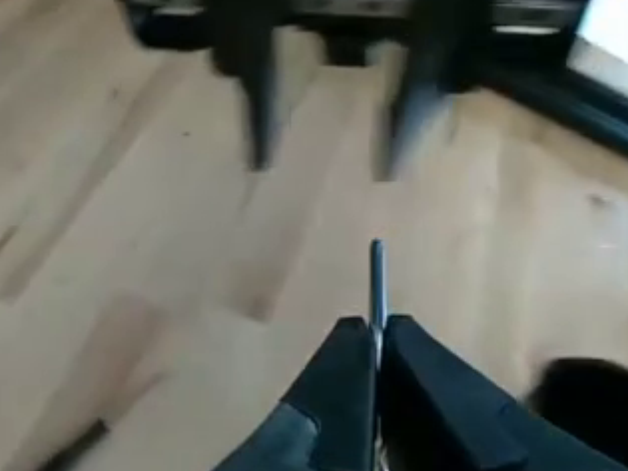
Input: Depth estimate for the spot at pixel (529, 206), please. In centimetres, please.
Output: 54 centimetres
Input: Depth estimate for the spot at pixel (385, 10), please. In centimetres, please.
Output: 24 centimetres
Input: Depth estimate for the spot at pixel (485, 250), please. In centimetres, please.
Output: 49 centimetres
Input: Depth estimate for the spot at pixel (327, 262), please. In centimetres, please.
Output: 43 centimetres
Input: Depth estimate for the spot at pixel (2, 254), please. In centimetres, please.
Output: 36 centimetres
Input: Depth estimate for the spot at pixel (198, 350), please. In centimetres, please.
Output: 37 centimetres
